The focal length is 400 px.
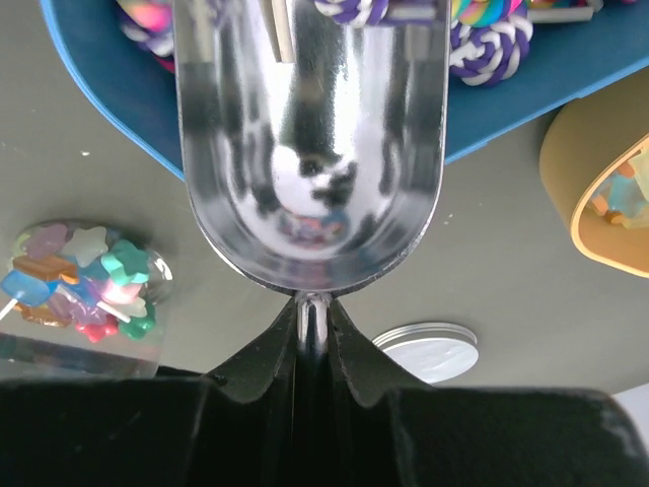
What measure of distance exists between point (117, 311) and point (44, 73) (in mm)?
121

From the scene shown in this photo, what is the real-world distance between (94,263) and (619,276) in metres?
0.298

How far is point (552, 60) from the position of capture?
113 millimetres

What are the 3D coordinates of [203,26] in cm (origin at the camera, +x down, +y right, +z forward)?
(-5.0, -2.7, 8.9)

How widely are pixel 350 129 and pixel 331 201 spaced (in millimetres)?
18

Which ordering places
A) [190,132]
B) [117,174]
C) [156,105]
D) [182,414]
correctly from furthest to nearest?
1. [117,174]
2. [156,105]
3. [190,132]
4. [182,414]

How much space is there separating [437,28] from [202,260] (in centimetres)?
16.9

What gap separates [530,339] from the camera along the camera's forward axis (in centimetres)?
30.6

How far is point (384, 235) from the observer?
10.1 cm

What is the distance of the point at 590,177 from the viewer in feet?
0.424

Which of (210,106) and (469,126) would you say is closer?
(210,106)

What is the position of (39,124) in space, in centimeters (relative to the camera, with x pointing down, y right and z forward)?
(-4.8, -11.1, 15.3)

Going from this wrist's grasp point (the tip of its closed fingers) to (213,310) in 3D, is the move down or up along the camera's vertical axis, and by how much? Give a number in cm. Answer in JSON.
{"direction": "down", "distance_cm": 2.2}

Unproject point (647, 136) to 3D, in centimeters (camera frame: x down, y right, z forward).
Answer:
(-3.2, 9.4, 11.5)

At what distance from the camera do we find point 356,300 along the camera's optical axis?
256 mm

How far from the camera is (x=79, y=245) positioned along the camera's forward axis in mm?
189

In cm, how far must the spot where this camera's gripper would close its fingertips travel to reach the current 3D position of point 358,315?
12.6

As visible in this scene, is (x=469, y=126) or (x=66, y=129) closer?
(x=469, y=126)

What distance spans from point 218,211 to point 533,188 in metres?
0.154

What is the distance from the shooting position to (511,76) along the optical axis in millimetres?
118

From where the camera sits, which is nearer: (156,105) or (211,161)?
(211,161)

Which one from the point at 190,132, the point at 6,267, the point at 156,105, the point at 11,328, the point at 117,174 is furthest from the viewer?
the point at 6,267

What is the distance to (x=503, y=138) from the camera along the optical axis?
0.536 feet

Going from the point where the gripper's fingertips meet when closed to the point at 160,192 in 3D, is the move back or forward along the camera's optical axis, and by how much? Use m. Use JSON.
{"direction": "forward", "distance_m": 0.032}

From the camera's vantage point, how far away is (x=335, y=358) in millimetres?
84

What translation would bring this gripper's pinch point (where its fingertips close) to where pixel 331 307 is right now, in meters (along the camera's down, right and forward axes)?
(-0.002, 0.006, -0.029)

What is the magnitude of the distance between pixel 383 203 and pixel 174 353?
0.263m
